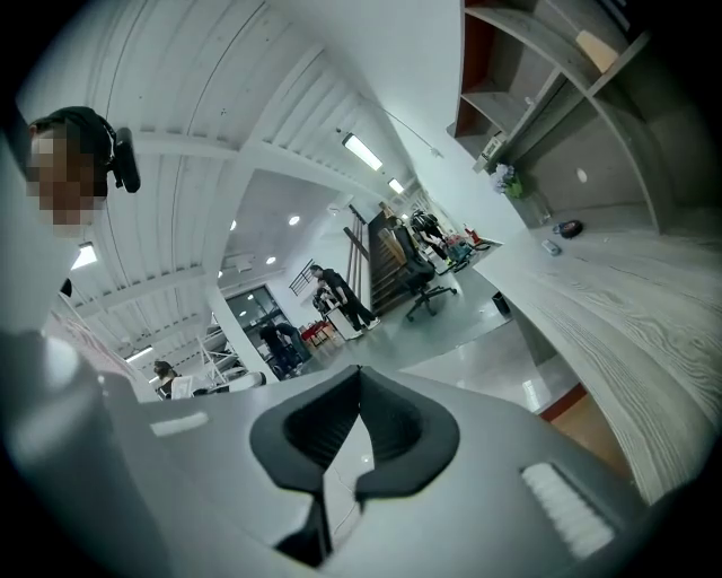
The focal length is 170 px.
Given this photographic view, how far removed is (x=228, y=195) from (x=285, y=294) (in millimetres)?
2840

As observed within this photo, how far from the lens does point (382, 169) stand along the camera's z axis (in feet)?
11.404

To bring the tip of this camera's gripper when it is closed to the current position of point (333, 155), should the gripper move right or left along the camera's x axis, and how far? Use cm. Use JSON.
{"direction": "left", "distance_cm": 40.9}

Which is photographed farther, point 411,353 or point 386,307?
point 386,307

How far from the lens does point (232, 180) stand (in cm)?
138.4

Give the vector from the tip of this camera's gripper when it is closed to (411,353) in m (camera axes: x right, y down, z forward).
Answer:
(0.469, 0.605, 1.329)

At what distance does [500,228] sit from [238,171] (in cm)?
277.7

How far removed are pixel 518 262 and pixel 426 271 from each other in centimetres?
135.0

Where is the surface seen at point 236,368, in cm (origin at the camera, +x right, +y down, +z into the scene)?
(-219.2, 155.6, 244.6)

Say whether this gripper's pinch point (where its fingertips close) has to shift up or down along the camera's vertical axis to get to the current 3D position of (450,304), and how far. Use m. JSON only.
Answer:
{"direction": "down", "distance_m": 0.198}

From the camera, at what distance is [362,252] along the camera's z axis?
4.245 metres

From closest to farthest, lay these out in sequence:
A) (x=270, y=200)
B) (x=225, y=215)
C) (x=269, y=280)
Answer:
(x=225, y=215) → (x=270, y=200) → (x=269, y=280)

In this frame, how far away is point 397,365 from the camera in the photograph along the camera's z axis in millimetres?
1439

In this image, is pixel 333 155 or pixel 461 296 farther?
pixel 333 155

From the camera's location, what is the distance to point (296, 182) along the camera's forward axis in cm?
262.3

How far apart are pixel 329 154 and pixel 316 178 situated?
0.454 metres

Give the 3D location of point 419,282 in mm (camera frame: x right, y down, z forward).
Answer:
(670, 20, 1874)

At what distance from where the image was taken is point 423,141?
1.505 meters

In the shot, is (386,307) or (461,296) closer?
(461,296)

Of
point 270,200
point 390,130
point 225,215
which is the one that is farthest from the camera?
point 270,200

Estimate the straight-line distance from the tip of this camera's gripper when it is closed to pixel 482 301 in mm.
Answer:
1547

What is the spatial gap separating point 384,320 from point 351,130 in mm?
3213

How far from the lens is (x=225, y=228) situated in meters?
1.840

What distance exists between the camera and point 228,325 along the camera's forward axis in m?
2.460

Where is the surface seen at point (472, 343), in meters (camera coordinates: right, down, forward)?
(0.726, 0.407, 0.954)

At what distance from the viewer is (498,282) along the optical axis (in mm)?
473

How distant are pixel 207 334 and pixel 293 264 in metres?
2.383
